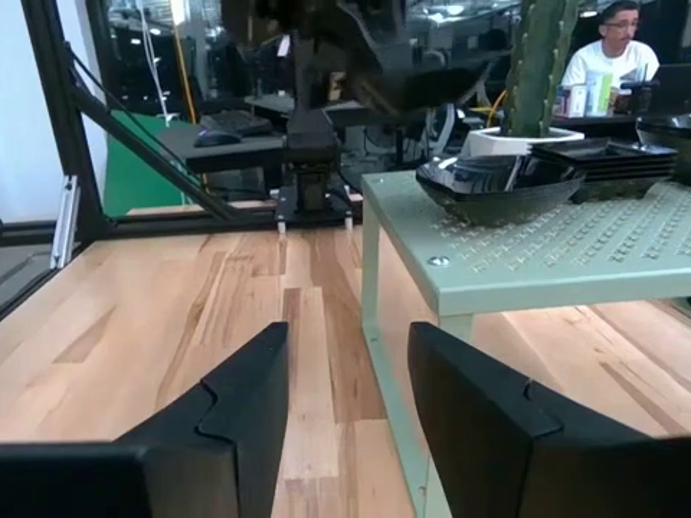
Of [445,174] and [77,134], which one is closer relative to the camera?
[445,174]

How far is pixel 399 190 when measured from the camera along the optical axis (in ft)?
1.12

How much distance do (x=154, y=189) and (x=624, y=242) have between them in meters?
1.60

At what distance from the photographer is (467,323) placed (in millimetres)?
201

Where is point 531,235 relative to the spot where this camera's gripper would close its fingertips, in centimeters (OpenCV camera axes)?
(9.3, -3.1, 13.9)

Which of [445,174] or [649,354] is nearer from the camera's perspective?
[445,174]

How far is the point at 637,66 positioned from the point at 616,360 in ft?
9.48

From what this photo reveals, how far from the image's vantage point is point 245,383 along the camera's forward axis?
0.07 metres

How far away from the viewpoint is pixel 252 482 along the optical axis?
0.07 m

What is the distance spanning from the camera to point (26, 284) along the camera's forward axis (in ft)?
1.92

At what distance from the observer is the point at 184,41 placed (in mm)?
3291

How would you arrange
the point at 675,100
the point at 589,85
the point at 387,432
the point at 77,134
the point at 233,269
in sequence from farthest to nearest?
the point at 589,85 > the point at 675,100 > the point at 77,134 > the point at 233,269 > the point at 387,432

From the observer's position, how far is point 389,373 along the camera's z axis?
390 millimetres

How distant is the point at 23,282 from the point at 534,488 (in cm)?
69.8

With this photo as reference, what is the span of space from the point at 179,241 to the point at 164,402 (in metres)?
0.40

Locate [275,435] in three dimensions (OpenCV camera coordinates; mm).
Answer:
(-13, 32, 84)

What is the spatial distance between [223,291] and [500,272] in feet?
1.30

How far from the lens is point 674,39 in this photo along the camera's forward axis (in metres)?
2.75

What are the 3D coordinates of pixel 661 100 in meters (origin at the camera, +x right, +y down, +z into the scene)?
(1.621, -0.821, 2.560)

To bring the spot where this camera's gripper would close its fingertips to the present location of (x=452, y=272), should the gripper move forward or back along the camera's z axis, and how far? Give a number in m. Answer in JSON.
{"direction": "forward", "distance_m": 0.100}

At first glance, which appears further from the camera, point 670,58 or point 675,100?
point 670,58

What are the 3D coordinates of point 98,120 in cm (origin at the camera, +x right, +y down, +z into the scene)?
(-36.4, -20.5, 66.2)

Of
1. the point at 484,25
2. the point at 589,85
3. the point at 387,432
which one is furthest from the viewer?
the point at 484,25

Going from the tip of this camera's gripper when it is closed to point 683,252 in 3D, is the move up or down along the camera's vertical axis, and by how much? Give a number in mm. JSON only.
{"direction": "up", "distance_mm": 22}

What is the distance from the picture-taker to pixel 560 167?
284mm

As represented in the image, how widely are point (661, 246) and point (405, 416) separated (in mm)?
194

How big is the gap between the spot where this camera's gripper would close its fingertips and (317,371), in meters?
0.30
